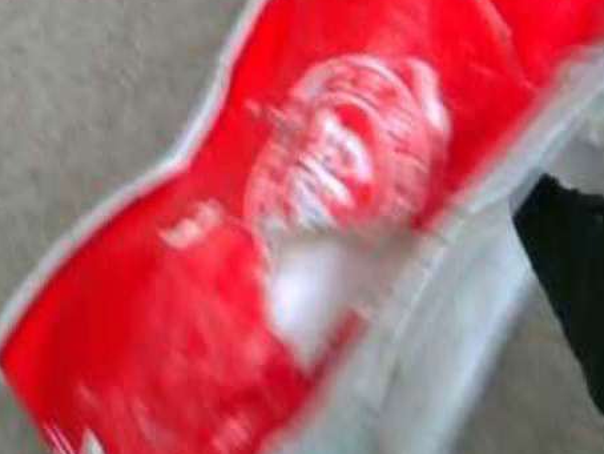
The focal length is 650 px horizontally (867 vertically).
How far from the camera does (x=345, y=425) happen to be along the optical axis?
0.10 m

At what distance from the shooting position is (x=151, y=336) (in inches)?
5.26

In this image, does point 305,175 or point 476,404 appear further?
point 476,404

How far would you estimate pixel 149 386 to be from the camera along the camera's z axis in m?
0.13

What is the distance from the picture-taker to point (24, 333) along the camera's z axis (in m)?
0.15

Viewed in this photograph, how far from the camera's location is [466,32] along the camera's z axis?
13.8 cm

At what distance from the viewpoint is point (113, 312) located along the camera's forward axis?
13.9cm

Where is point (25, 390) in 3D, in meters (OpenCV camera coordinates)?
(-0.064, 0.029, 0.144)

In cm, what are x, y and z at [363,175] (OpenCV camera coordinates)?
(1.2, -0.8, 13.4)

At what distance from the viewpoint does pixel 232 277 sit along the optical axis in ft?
0.44

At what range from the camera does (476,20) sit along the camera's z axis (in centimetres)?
13.9

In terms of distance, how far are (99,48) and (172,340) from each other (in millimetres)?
80

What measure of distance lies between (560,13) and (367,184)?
0.161 feet

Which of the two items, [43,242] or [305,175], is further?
[43,242]

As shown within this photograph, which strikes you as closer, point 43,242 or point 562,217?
point 562,217

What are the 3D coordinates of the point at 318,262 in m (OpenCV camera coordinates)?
(0.003, 0.005, 0.134)

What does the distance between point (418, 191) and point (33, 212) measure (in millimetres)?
103

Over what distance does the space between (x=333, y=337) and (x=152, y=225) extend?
4.4 cm

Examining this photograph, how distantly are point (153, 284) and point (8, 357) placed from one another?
1.65 inches

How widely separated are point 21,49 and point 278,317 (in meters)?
0.10

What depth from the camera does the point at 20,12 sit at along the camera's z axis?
18.1 centimetres
